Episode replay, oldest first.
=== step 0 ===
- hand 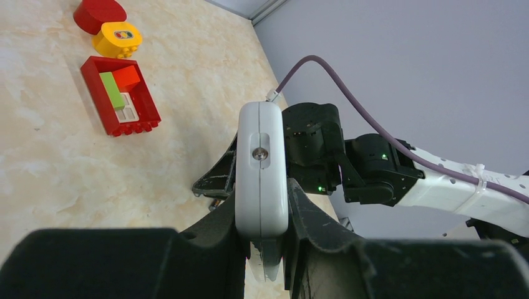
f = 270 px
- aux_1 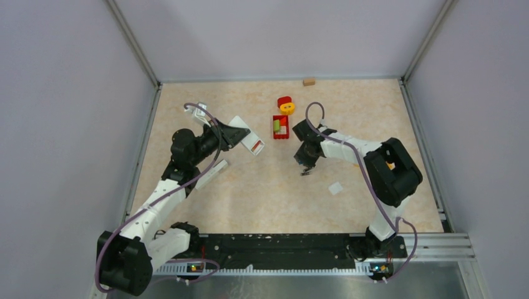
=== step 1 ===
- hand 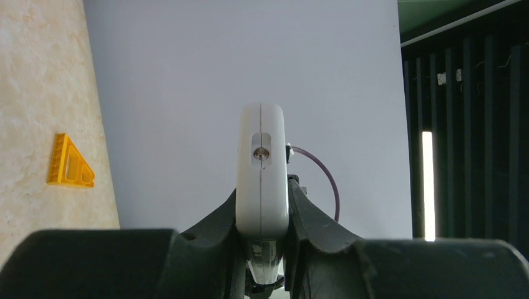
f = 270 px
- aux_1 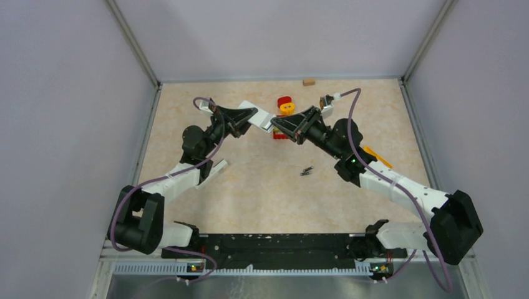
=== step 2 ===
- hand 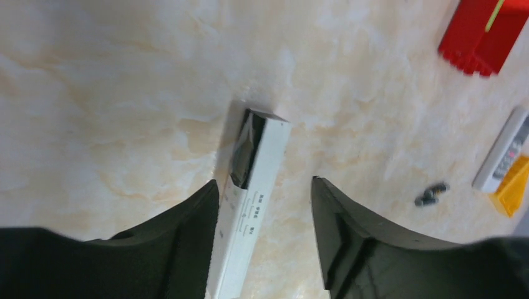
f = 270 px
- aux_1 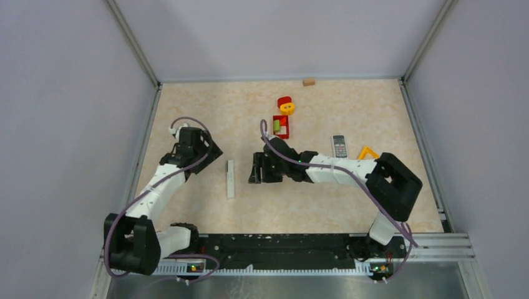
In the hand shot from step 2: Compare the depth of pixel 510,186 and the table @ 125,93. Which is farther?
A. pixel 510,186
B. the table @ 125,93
A
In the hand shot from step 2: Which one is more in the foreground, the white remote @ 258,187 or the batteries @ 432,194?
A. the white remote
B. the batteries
A
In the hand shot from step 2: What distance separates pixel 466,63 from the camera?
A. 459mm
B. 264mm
B
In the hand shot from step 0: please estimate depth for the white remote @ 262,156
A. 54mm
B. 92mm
B
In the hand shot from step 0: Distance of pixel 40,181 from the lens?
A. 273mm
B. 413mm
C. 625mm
A
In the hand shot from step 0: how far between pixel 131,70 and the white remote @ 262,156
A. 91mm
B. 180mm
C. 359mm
C
